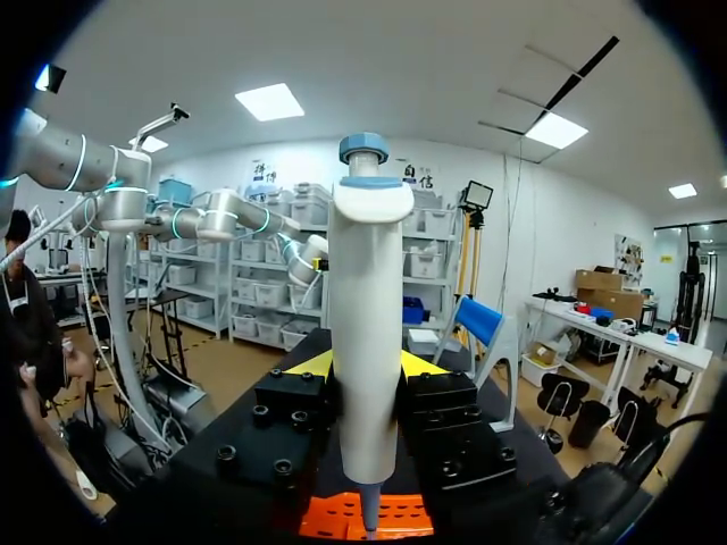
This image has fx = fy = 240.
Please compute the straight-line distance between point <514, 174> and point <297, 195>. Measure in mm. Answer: 2694
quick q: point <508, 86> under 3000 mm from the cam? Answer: Yes.
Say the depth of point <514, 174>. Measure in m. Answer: 2.562
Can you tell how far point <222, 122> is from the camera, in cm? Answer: 217.4
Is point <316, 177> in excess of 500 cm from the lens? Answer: No.
